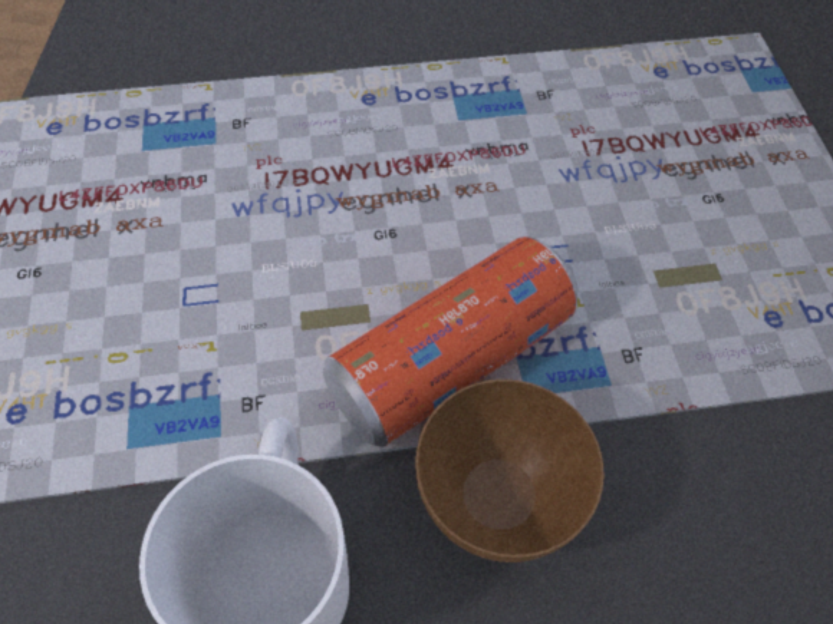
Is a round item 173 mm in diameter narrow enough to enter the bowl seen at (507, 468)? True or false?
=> False.
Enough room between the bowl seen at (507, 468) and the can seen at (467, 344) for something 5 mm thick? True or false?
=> True.
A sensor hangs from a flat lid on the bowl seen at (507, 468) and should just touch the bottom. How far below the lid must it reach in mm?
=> 43 mm.
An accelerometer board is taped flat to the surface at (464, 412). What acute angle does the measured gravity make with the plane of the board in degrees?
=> 20°.
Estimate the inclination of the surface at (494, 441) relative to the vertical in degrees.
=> 46°.
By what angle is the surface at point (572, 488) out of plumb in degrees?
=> 34°.
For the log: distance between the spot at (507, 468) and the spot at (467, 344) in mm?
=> 69 mm.
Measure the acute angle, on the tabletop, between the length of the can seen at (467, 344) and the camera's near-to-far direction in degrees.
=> 52°.
